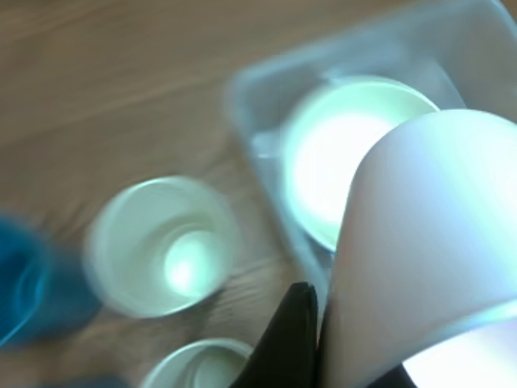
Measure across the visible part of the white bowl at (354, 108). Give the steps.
True size ≈ 15.8 cm
Opposite edges: (289, 212), (388, 79)
Apparent size = √((388 - 289)² + (212 - 79)²) = 166 px
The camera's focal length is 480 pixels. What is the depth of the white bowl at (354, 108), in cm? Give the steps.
Depth = focal length × true size / apparent size = 480 × 15.8 / 166 = 45.7 cm
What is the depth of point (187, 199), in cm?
36.5
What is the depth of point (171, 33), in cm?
56.8
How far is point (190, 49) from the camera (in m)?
0.564
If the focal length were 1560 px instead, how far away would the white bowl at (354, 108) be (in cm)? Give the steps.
Depth = focal length × true size / apparent size = 1560 × 15.8 / 166 = 148.5 cm
